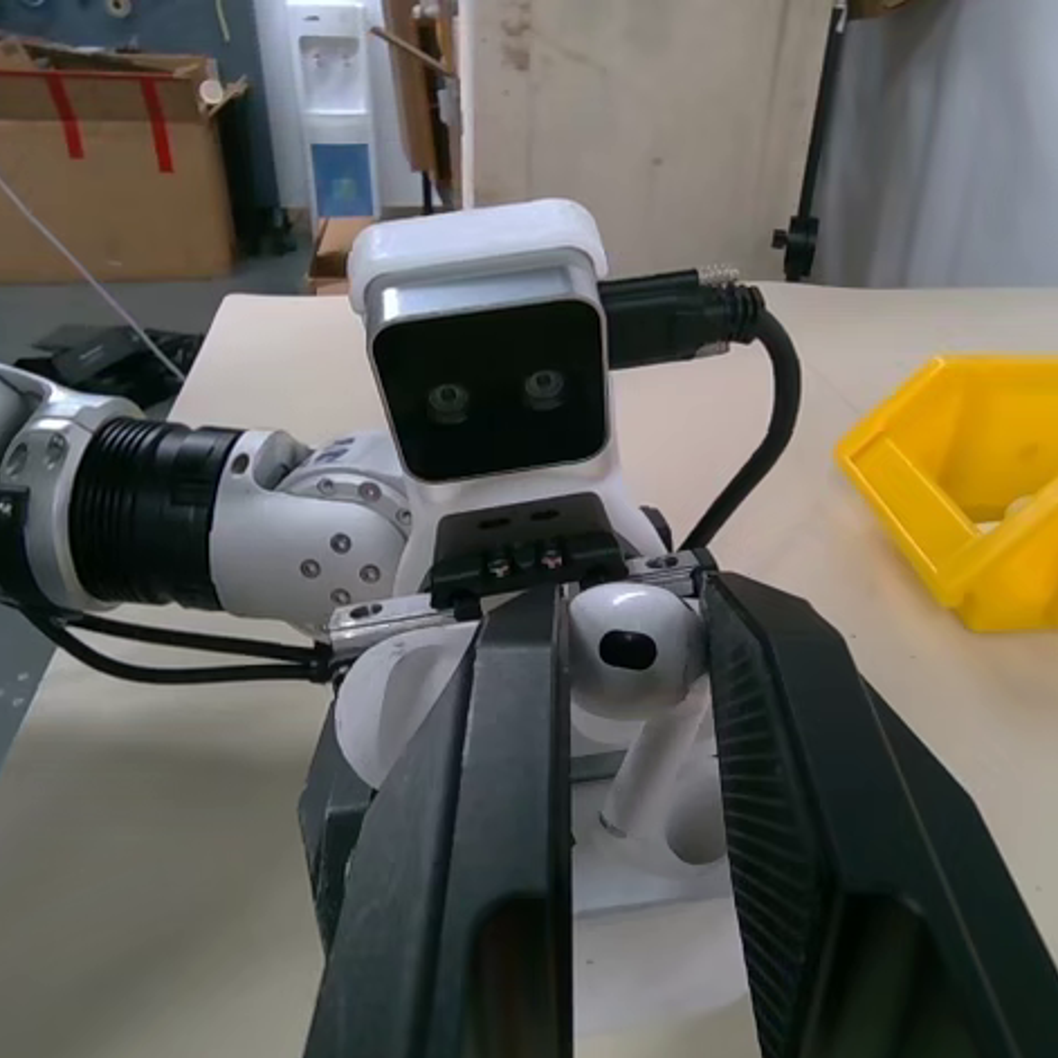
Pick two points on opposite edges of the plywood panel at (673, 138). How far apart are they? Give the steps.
Physical size ≈ 38.8 cm
Edges: (466, 138), (807, 138)
Apparent size = 807 - 466 = 341 px
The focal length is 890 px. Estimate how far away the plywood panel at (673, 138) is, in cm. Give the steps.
Distance from the camera = focal length * physical size / apparent size = 890 * 38.8 / 341 = 101.3 cm
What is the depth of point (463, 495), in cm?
17.5
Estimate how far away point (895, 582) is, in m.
0.40
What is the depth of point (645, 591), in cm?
10.1
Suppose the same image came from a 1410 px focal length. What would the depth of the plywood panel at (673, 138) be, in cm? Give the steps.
Distance from the camera = focal length * physical size / apparent size = 1410 * 38.8 / 341 = 160.4 cm
